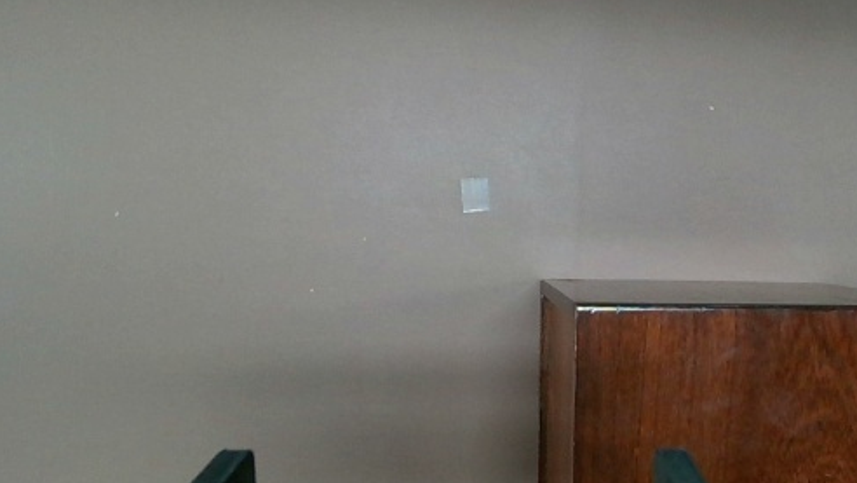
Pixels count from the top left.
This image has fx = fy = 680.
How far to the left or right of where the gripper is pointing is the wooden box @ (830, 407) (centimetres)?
right by 20.9 centimetres
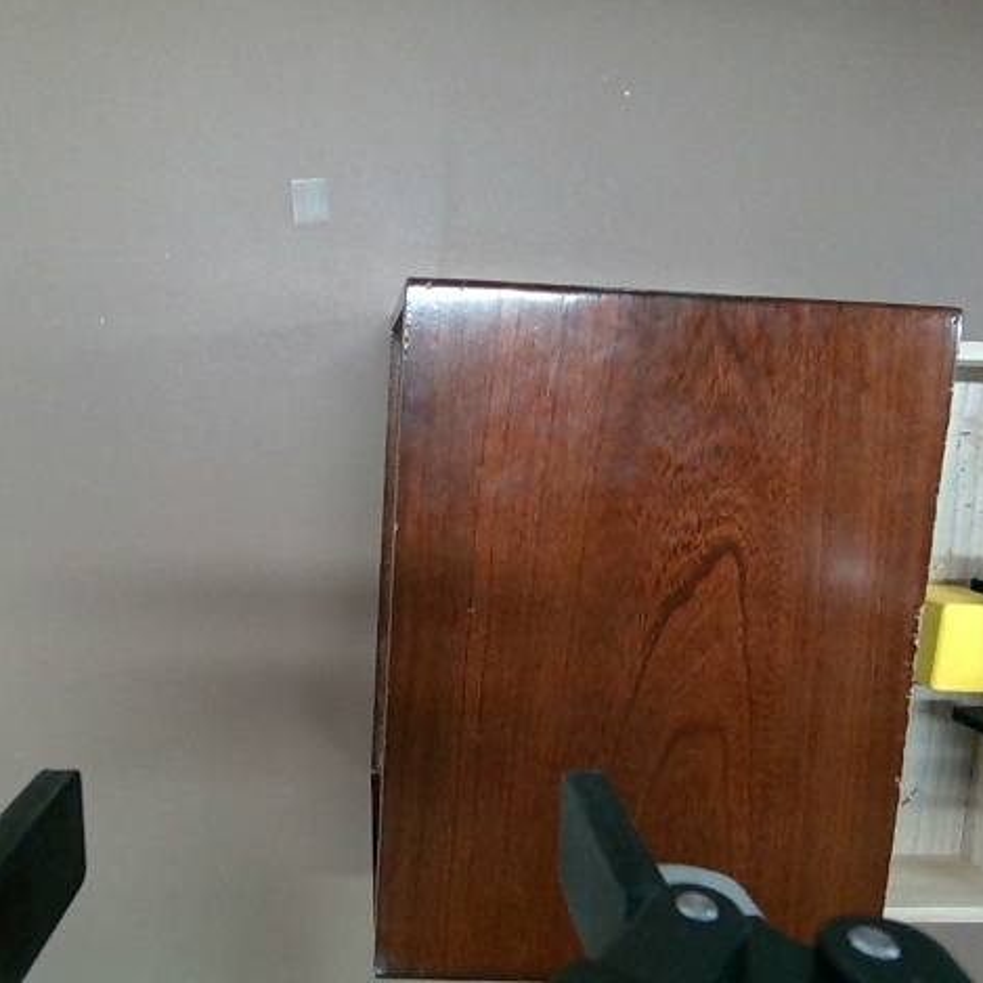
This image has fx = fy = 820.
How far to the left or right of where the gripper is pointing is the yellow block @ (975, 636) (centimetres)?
right by 33.1 centimetres
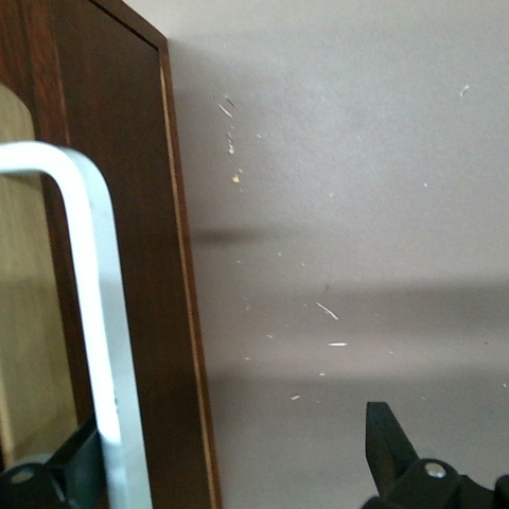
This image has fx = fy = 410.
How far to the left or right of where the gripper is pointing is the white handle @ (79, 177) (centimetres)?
left by 4.7 centimetres
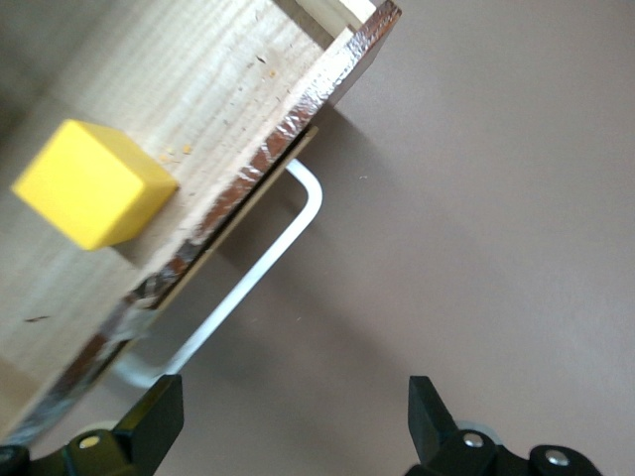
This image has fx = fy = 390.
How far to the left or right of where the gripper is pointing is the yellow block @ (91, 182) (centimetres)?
left by 10.7 centimetres
